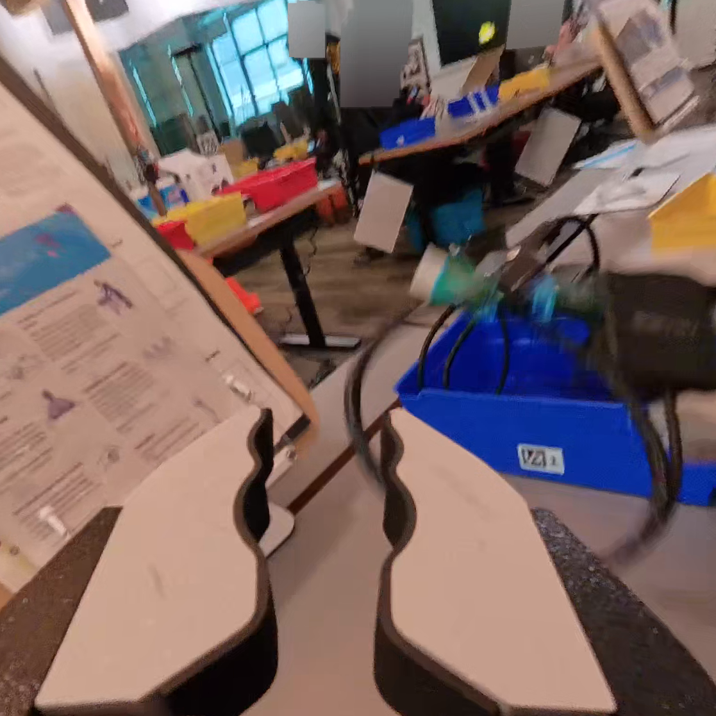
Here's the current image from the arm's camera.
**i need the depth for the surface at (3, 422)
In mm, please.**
Estimated at 358 millimetres.

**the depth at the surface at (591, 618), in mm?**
About 69 millimetres.

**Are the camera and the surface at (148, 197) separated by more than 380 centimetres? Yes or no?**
No.

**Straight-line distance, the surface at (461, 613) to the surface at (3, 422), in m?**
That's roughly 0.399 metres.

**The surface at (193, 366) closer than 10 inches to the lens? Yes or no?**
No.

